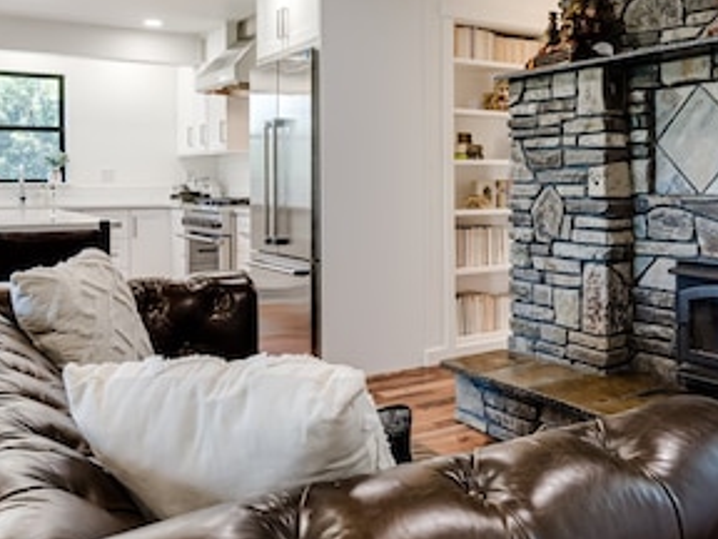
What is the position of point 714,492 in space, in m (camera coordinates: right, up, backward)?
(0.51, -0.32, -1.10)

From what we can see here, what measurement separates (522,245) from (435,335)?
1124 millimetres

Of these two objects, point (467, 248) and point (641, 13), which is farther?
point (467, 248)

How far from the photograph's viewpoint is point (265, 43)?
16.5ft

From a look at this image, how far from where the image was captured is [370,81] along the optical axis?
176 inches

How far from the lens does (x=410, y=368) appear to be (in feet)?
15.6

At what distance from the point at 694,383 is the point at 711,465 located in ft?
7.25

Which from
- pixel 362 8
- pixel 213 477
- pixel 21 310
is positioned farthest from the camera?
pixel 362 8

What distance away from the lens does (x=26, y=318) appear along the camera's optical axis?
210 centimetres

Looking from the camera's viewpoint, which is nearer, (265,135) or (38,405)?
(38,405)

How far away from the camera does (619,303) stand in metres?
3.45

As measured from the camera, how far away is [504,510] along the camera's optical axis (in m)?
0.94

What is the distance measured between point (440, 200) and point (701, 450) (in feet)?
12.1

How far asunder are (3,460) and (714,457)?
3.17ft

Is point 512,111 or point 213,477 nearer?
point 213,477

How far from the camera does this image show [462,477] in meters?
1.00

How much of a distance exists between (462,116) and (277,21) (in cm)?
132

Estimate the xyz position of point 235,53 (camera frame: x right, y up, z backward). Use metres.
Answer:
(-0.91, 1.62, -5.79)

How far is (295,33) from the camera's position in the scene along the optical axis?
4.65 meters

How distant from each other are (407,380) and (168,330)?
1.94 meters

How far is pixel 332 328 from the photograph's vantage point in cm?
449

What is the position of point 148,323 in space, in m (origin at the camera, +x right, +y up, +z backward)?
(-0.75, -0.18, -2.92)

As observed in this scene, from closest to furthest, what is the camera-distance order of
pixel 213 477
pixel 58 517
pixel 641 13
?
pixel 58 517, pixel 213 477, pixel 641 13
